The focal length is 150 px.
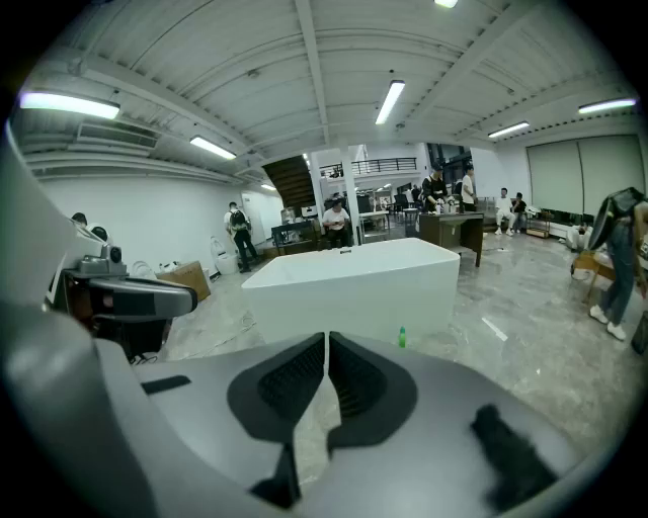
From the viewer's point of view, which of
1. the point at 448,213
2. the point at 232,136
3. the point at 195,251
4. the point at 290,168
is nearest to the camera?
the point at 448,213

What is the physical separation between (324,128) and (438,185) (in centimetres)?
248.8

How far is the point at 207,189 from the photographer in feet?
10.63

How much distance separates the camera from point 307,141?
3.39 m

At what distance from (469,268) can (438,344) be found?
5.080ft

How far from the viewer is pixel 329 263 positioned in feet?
4.81

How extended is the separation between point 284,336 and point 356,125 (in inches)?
168.23

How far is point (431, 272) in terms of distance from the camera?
813 mm

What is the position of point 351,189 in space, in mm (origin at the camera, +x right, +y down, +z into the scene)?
(641, -1756, 3654)

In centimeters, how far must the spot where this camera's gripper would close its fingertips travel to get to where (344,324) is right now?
92.9

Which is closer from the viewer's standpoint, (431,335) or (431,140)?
(431,335)

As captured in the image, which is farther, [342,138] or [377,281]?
[342,138]

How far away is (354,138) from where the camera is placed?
11.275 ft

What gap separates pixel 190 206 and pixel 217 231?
3.295ft

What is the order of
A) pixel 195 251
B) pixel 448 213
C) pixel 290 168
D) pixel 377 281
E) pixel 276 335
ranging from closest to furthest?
1. pixel 377 281
2. pixel 276 335
3. pixel 448 213
4. pixel 195 251
5. pixel 290 168

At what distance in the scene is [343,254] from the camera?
1432 millimetres

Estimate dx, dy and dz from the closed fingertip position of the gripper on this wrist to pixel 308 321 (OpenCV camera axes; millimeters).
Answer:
(-113, 358, 853)

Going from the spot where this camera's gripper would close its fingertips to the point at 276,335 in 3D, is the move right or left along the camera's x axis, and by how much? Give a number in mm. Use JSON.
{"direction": "left", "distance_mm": 356}

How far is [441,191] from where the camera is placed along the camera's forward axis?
1992 millimetres

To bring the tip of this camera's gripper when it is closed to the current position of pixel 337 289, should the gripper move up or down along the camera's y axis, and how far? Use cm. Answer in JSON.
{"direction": "down", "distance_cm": 12.9}

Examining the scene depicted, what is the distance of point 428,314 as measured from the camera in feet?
2.95

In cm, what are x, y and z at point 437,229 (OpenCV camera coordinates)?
(133.4, -35.6, 158.1)

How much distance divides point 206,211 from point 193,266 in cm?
192.6

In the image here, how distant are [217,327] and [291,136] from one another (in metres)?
4.09

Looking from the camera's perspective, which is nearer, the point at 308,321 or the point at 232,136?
the point at 308,321

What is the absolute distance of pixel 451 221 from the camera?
154.4 cm

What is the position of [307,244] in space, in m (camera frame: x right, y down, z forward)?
(-0.496, -0.374, 3.903)
